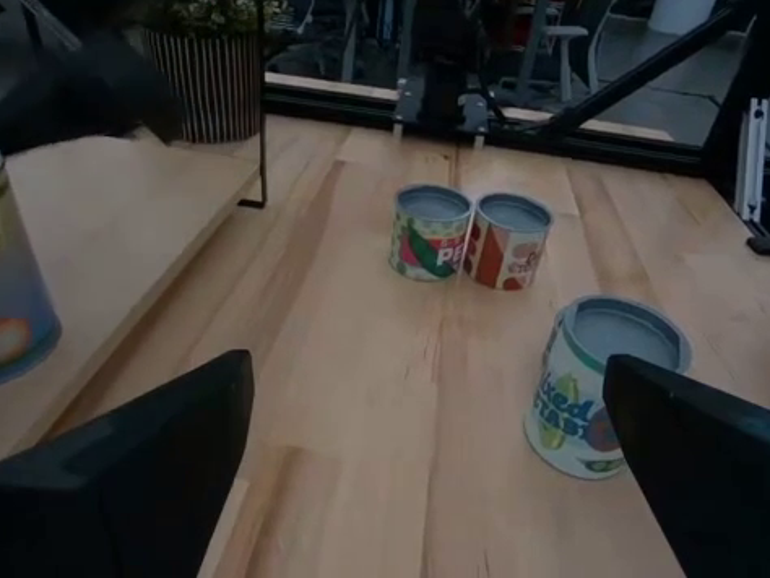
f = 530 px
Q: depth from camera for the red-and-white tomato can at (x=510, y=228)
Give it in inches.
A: Looks like 16.0 inches.
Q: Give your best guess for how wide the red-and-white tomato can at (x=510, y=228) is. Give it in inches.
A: My estimate is 2.3 inches.
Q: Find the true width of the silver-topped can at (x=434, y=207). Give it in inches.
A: Around 2.3 inches, I'd say.
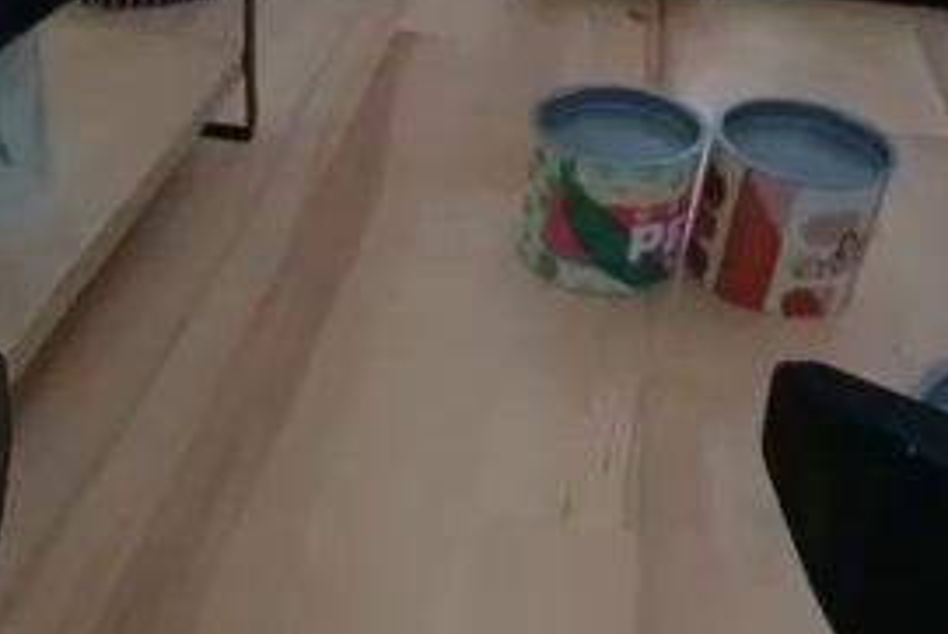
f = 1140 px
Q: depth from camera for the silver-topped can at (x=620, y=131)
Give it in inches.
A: Looks like 16.8 inches.
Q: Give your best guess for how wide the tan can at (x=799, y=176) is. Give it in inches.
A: My estimate is 2.3 inches.
